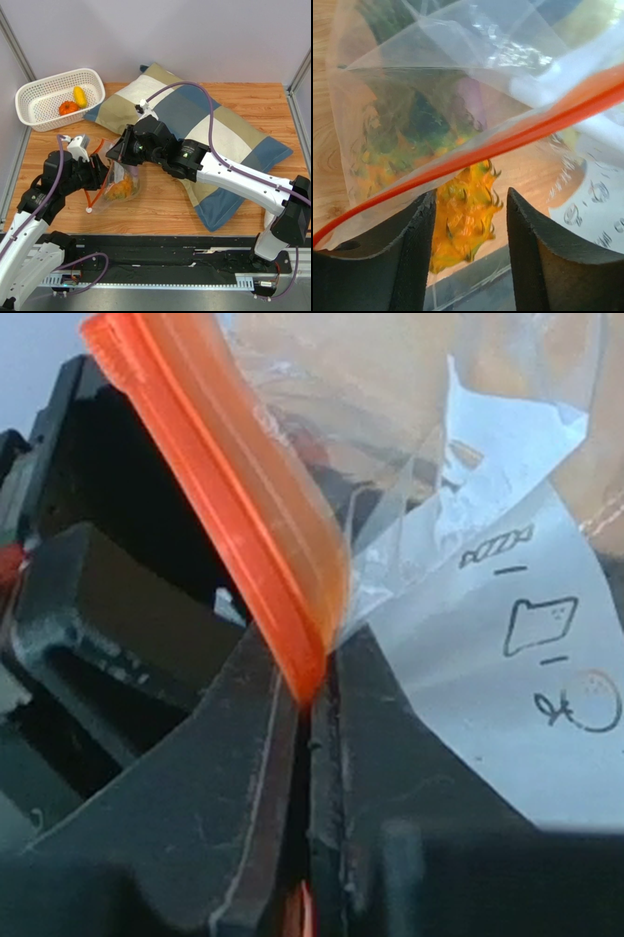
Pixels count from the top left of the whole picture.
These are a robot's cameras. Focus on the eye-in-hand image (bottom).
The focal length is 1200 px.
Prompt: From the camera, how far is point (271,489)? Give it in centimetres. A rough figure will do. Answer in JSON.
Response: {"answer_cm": 12}

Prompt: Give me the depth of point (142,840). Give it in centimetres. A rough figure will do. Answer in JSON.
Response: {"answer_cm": 8}

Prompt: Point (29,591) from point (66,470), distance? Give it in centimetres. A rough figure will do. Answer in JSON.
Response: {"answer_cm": 3}

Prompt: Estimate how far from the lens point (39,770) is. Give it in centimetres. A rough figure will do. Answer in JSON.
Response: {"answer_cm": 18}

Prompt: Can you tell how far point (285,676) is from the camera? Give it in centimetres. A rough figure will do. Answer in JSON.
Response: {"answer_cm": 12}

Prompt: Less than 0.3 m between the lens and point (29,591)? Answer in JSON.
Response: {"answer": true}

